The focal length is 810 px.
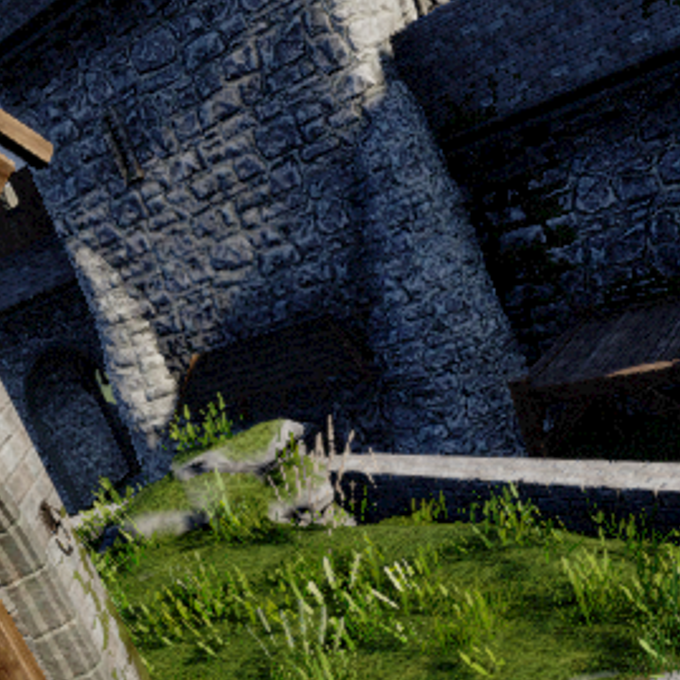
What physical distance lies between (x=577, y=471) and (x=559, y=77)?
12.2m

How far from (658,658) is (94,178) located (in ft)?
65.5

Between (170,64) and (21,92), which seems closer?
(170,64)

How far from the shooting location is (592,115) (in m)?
19.5

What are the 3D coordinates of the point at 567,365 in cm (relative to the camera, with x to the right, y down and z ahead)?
(418, 66, 1673)

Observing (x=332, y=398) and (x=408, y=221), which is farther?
(x=332, y=398)

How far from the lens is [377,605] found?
681cm

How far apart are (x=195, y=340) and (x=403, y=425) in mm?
6228

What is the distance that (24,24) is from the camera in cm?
2088

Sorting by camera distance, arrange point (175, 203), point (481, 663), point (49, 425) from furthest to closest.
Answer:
1. point (49, 425)
2. point (175, 203)
3. point (481, 663)

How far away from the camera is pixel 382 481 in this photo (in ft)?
34.8

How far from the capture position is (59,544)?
5.41m

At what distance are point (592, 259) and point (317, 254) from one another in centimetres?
618

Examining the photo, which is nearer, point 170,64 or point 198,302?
point 170,64

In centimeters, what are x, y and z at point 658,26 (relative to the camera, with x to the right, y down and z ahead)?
(562, -547, 1804)

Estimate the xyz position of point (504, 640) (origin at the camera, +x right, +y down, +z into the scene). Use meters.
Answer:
(1.26, 2.34, 6.24)

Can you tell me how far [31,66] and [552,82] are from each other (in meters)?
12.5

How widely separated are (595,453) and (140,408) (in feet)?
39.9

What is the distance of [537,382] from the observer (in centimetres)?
1618

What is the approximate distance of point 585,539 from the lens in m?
7.74

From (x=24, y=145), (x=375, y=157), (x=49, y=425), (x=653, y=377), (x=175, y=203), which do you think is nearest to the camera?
(x=24, y=145)

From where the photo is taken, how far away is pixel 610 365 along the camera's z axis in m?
15.9

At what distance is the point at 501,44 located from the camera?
19401 mm
